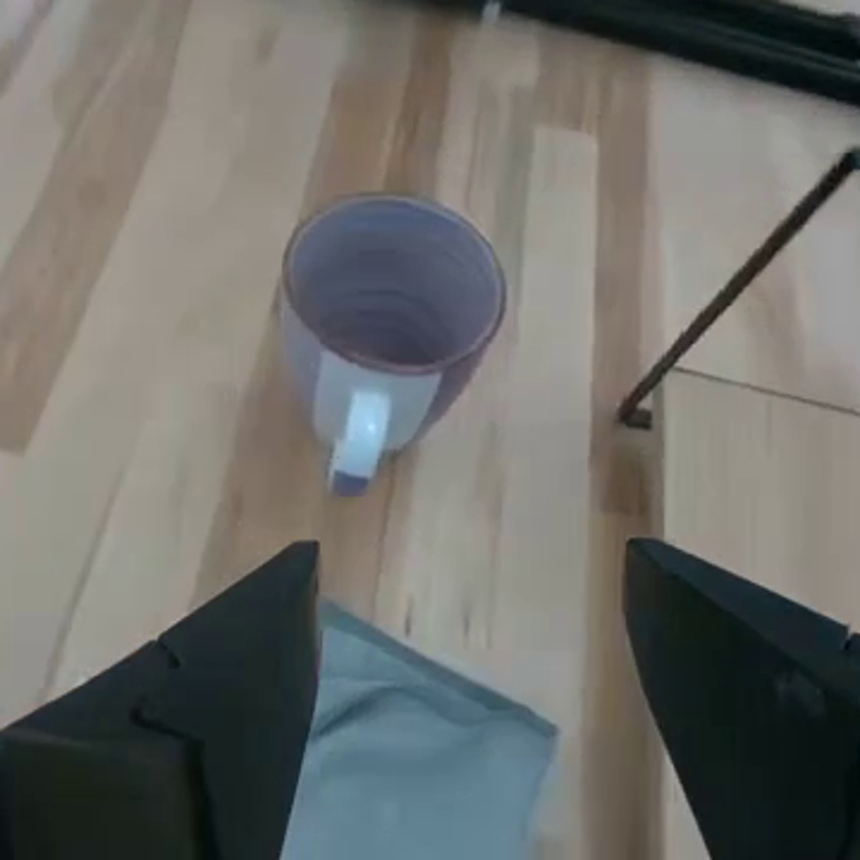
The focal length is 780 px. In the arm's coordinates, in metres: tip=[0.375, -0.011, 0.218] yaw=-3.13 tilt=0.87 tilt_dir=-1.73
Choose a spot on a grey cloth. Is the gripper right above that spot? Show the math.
Grey cloth: at (402, 763)
Spot straight below the gripper: (307, 749)
Gap right in the picture ≈ 0.033 m
Gap up in the picture ≈ -0.006 m
Picture right, in the arm's axes = (cos(yaw), sin(yaw)) = (cos(-3.13), sin(-3.13)) = (-1.000, -0.012)
Picture up, in the arm's axes = (-sin(yaw), cos(yaw)) = (0.012, -1.000)
Move = gap right * picture right + gap up * picture up = 0.033 * (-1.000, -0.012) + (-0.006) * (0.012, -1.000) = (-0.033, 0.006) m
New position = tip + move = (0.375, -0.011) + (-0.033, 0.006) = (0.342, -0.005) m
Distance to move = sqrt((-0.033)^2 + 0.006^2) = 0.034 m
Lined up (within 0.02 m)? 0.034 >= 0.02, so no
